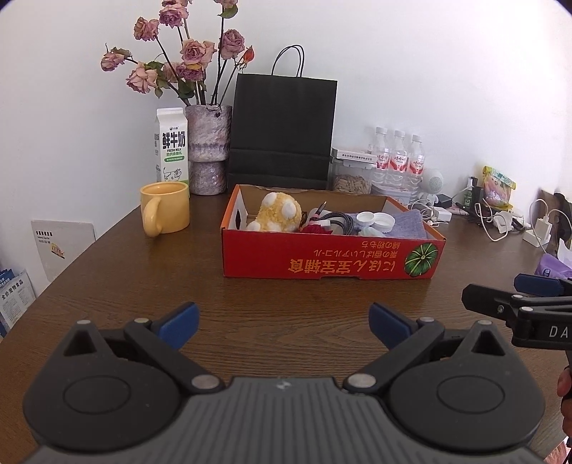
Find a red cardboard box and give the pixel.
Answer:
[329,262]

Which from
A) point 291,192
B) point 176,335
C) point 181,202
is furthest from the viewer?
point 291,192

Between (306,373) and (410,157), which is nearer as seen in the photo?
(306,373)

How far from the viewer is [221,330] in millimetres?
265

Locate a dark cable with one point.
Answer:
(338, 220)

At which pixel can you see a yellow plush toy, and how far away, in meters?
(279, 212), 0.369 meters

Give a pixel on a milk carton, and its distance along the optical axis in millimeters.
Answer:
[171,146], 575 millimeters

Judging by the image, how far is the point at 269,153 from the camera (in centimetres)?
65.3

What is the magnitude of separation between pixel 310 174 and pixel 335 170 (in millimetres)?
73

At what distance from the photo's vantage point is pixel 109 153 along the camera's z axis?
72.5 centimetres

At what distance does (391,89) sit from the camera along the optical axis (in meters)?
0.68

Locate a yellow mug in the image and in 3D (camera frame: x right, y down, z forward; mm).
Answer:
(164,207), at (-211, -55, 437)

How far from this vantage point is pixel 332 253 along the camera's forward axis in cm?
34.7

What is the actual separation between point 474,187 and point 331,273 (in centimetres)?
76.2

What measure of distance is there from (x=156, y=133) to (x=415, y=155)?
2.429ft

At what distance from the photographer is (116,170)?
753 mm

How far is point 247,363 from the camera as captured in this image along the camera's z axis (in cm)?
23.0

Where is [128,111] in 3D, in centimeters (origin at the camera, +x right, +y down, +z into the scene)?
(-49.9, -40.7, 67.5)

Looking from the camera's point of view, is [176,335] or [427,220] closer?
[176,335]

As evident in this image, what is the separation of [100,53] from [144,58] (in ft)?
0.67

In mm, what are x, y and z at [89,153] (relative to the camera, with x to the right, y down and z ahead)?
(-685, -299, 719)

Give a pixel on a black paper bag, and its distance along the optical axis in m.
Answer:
(282, 132), 0.632 m

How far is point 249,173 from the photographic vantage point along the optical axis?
0.67 metres
